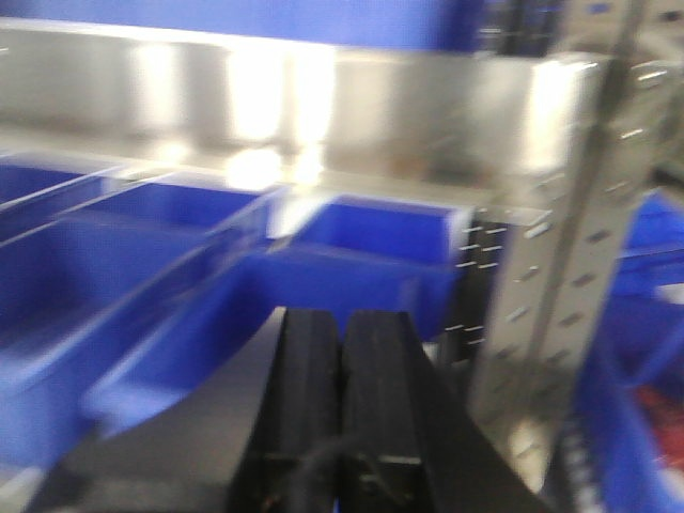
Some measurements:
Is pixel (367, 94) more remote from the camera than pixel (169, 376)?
no
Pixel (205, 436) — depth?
Estimated at 6.7 cm.
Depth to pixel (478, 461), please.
It's about 7.0 cm away.
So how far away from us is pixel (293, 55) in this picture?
Depth: 37.1 cm.
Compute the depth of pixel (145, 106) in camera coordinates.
Approximately 40.4 cm.
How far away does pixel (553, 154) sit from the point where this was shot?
The depth is 39.8 cm.
